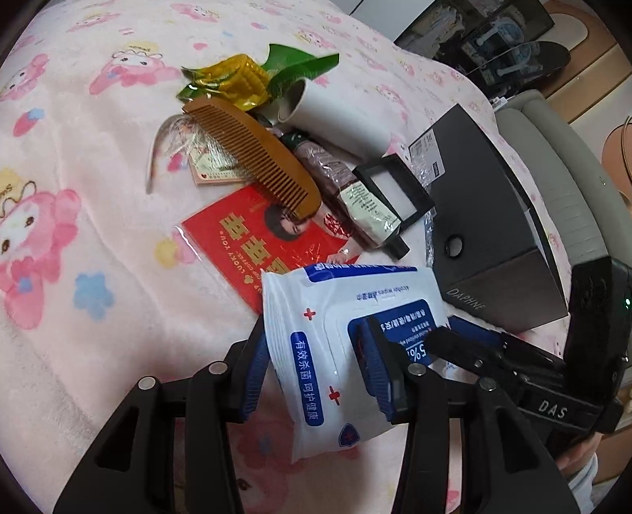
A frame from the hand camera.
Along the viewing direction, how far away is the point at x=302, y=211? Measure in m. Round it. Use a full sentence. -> Measured from the camera, the point at x=302, y=211 is 0.16 m away.
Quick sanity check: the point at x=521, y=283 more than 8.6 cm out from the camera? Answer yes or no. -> Yes.
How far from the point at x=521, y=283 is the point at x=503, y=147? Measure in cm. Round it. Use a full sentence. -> The segment joining the point at x=503, y=147 and the point at x=521, y=283 has a length of 78 cm.
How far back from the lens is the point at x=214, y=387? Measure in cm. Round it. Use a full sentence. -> In camera coordinates, the point at x=214, y=387 has a depth of 7 cm.
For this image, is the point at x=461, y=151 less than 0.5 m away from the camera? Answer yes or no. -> Yes.
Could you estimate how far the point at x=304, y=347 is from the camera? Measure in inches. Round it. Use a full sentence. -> Seen from the camera, the point at x=304, y=347 lies at a depth of 4 in.
